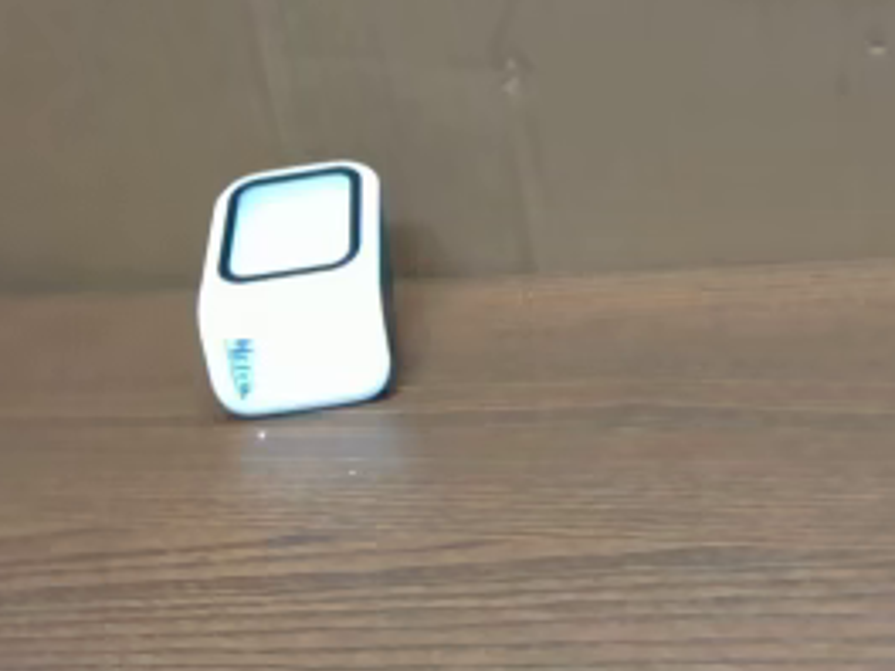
[request] State which way the scanner must move sideways for it to be horizontally centred in the photo.
[reply] right
[request] Is the scanner narrower than 7 centimeters or not? (yes/no)
[reply] no
